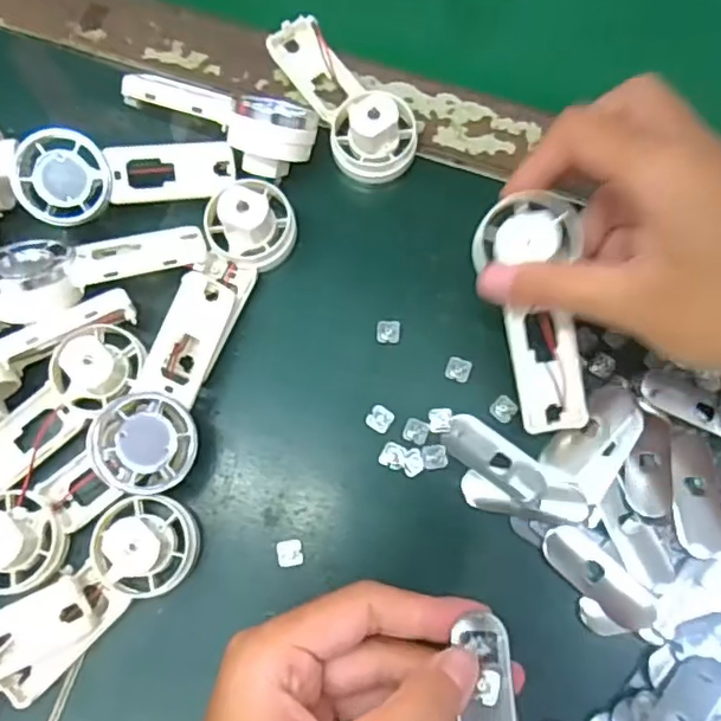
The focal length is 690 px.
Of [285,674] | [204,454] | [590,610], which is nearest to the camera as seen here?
[285,674]

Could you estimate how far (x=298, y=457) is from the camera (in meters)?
0.30

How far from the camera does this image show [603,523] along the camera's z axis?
0.929 ft

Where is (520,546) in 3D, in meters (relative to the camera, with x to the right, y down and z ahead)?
(0.067, 0.077, 0.286)

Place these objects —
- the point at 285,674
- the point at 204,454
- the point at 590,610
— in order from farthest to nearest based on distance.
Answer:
1. the point at 204,454
2. the point at 590,610
3. the point at 285,674

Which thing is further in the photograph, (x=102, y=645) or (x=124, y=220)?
(x=124, y=220)

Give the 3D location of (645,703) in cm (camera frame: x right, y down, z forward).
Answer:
(11.1, 13.3, 26.7)

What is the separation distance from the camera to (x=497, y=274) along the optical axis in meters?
0.26

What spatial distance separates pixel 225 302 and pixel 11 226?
11.2 cm

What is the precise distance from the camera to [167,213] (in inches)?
12.91

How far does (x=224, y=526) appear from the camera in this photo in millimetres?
290

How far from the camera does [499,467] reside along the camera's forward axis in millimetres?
289

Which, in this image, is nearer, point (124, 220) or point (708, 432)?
point (708, 432)

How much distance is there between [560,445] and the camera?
11.52 inches

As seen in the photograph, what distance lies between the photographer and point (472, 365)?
0.992 ft

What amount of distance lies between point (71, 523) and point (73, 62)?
0.736 feet

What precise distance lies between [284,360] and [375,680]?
138 mm

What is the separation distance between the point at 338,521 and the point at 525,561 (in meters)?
0.08

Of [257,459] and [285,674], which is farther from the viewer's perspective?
[257,459]

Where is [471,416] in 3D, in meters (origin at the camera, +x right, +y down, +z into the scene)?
(0.048, 0.024, 0.298)

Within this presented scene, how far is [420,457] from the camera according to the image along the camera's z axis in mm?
294

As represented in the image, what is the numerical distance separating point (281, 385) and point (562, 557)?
139 mm

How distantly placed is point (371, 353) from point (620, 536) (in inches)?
5.08
